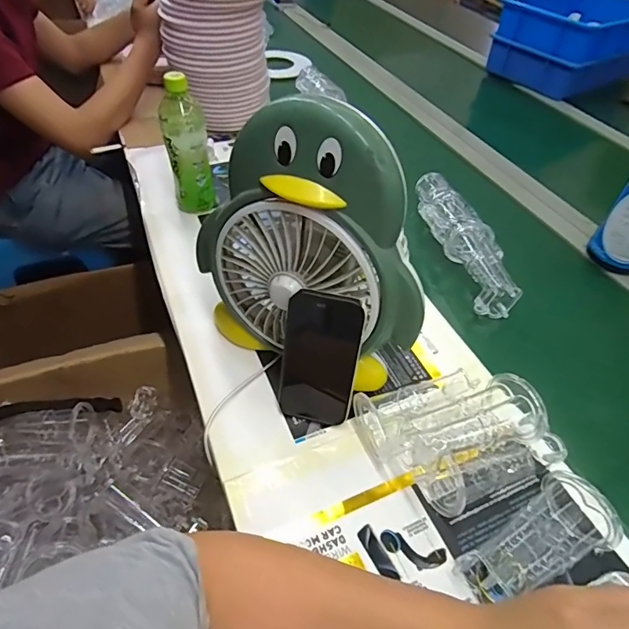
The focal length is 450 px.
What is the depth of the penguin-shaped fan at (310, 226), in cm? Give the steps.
Edges: (281, 99), (281, 353)
Real size ≈ 26.0 cm
Size in pixels = 353 - 99 = 254 px
Distance from the camera = focal length · real size / size in pixels = 450 · 26.0 / 254 = 46.1 cm
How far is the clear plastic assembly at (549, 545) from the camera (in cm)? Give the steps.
Edges: (480, 601), (596, 492)
Real size ≈ 14.2 cm
Size in pixels = √((596 - 480)² + (601 - 492)²) = 159 px
Distance from the camera = focal length · real size / size in pixels = 450 · 14.2 / 159 = 40.2 cm
